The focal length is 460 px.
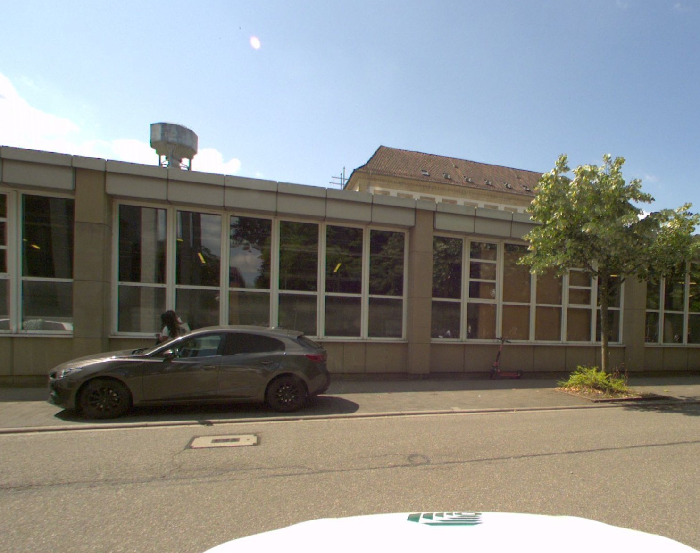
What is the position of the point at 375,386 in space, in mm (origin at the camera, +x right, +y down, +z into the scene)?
(686, 2696, 11200)

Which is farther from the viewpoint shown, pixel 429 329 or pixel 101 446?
pixel 429 329

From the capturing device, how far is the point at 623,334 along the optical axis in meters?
13.9

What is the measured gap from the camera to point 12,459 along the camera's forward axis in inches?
224

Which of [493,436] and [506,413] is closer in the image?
[493,436]

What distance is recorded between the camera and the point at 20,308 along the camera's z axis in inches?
456

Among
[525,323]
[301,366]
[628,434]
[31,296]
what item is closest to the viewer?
[628,434]

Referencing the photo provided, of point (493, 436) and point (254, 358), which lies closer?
point (493, 436)

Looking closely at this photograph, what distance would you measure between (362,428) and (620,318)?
37.6 feet

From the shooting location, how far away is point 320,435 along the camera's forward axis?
659 cm

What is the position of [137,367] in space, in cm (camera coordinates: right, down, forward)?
(-324, 145, 788)

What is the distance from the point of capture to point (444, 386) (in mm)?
11195

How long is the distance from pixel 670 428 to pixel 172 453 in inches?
292

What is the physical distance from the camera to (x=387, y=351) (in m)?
12.6

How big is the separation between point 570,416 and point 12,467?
25.7 ft

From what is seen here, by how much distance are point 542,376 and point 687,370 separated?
6093 millimetres

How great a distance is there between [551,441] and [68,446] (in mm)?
6308

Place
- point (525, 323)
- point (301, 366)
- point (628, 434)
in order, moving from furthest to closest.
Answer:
point (525, 323) > point (301, 366) > point (628, 434)

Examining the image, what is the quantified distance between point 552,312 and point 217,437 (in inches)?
433

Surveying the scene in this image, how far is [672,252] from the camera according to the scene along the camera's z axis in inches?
364

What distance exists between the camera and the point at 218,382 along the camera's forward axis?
7980 mm

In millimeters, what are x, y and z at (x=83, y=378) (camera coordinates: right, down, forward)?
(-3914, 1567, 7691)

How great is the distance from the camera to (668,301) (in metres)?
16.6
